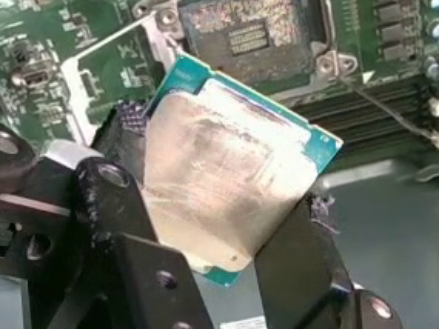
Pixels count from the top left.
Q: How far away from the viewer does the thin metal locking lever at (387, 108) sit in inches?
A: 13.3
Q: How far away from the viewer does the cpu cover at (111, 69) sit in inches?
A: 12.7
Q: How far away from the viewer does point (287, 157) sit in inches?
A: 5.8
Q: How far away from the viewer does point (296, 12) sit in inches?
A: 12.2
Q: How far away from the viewer does point (136, 214) sit in inches?
A: 4.1
Q: How far away from the viewer does point (316, 247) sit in inches?
A: 5.4
Q: Depth reading at point (40, 85) in inches?
A: 12.8
Q: What's the camera's distance to point (39, 274) in inches?
A: 4.1
